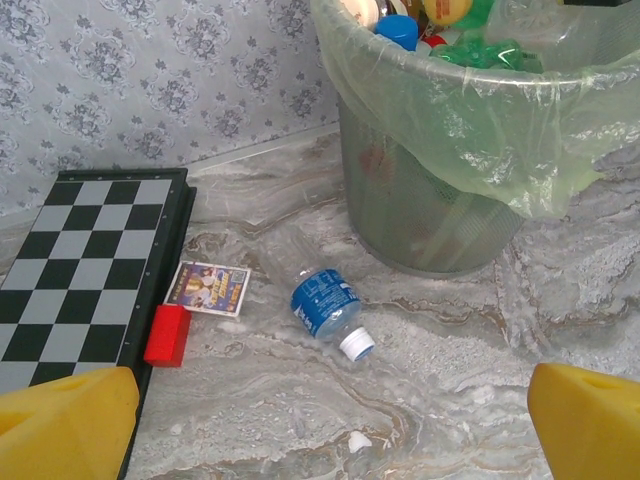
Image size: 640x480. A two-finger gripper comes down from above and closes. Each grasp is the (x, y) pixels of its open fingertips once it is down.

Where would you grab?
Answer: [[306, 274], [341, 346]]

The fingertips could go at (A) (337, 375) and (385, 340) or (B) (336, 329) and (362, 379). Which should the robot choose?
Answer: A

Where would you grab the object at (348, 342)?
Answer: [[336, 364], [374, 335]]

